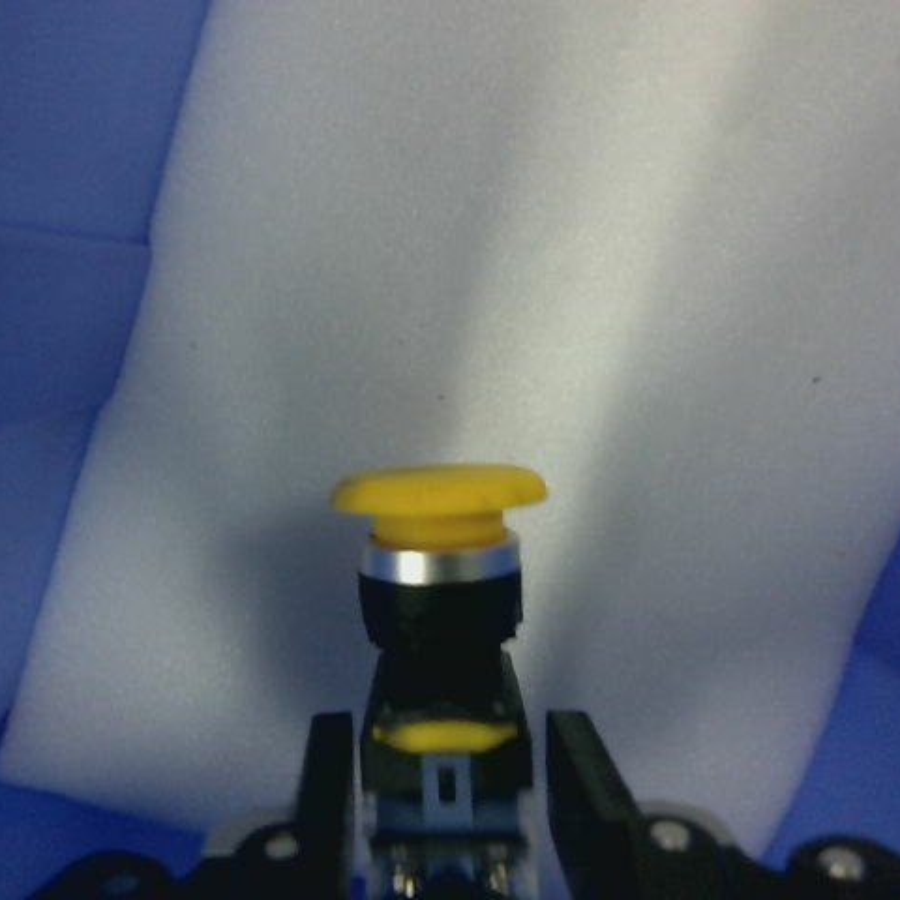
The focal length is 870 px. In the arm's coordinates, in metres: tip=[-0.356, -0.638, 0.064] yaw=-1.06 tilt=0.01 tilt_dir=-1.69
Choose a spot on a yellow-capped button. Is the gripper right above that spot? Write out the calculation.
Yellow-capped button: at (428, 507)
Where the gripper would land: (448, 763)
Error right in the image ~ -0.004 m
Error up in the image ~ 0.050 m
Image right, in the arm's axes = (cos(yaw), sin(yaw)) = (cos(-1.06), sin(-1.06)) = (0.489, -0.872)
Image up, in the arm's axes = (-sin(yaw), cos(yaw)) = (0.872, 0.489)
Move = error right * image right + error up * image up = -0.004 * (0.489, -0.872) + 0.050 * (0.872, 0.489) = (0.042, 0.028) m
New position = tip + move = (-0.356, -0.638) + (0.042, 0.028) = (-0.314, -0.610) m
Length of the move = sqrt(0.042**2 + 0.028**2) = 0.050 m
Lined up (within 0.02 m)? 0.050 >= 0.02, so no
